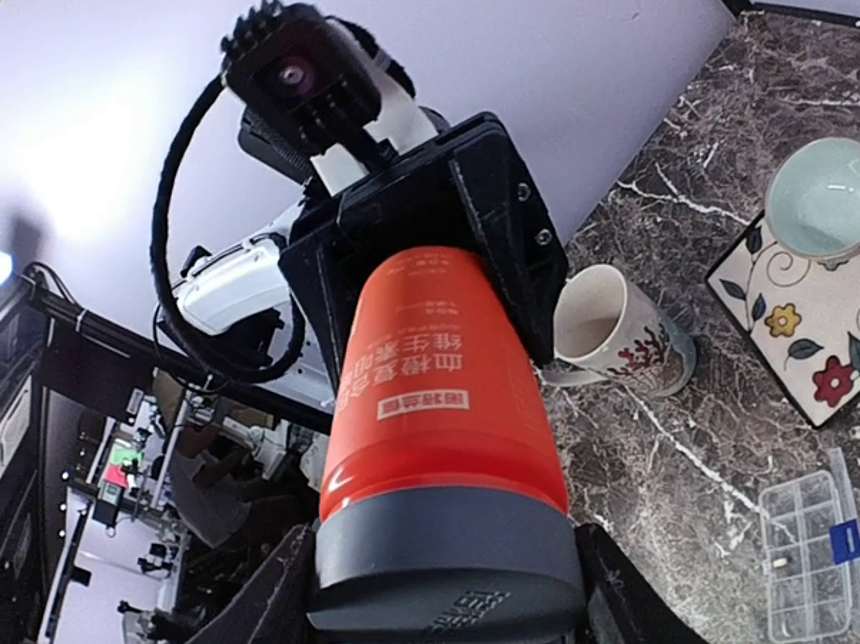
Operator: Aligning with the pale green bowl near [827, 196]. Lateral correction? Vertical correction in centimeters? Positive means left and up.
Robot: -33.5, +2.7
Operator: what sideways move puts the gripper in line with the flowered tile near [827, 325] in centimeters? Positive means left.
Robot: -32.3
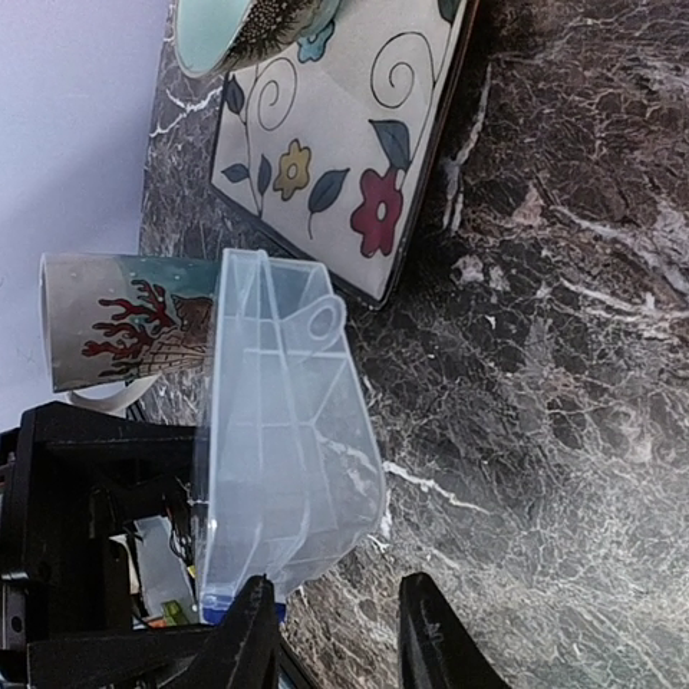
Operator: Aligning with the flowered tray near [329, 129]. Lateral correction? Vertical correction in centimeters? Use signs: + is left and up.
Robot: +0.5, +8.5
